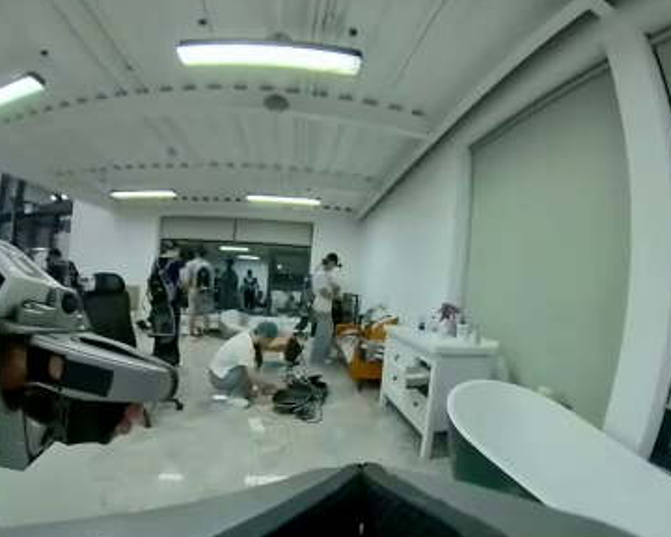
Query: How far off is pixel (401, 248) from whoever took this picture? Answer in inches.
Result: Somewhere near 146.6 inches.
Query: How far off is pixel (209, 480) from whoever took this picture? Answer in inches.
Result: Somewhere near 49.0 inches.
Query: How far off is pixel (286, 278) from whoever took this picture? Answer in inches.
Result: Somewhere near 195.3 inches.
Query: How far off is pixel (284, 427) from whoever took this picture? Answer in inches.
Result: Somewhere near 76.8 inches.
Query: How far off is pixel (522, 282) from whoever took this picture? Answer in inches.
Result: Somewhere near 67.7 inches.
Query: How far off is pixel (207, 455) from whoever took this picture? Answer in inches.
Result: Somewhere near 58.2 inches.
